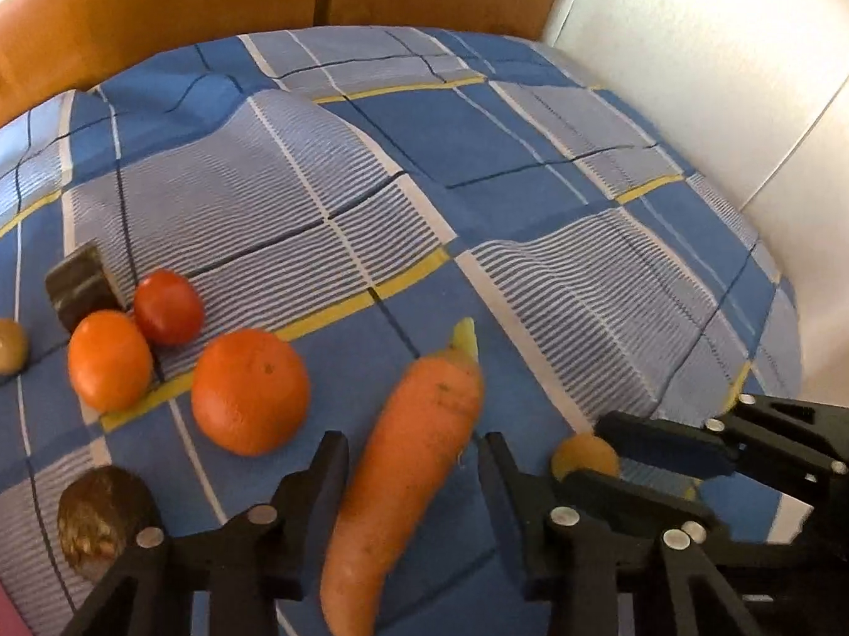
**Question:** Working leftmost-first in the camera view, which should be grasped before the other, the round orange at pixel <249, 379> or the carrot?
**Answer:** the round orange

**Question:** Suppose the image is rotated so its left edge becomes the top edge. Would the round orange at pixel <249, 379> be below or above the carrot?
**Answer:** above

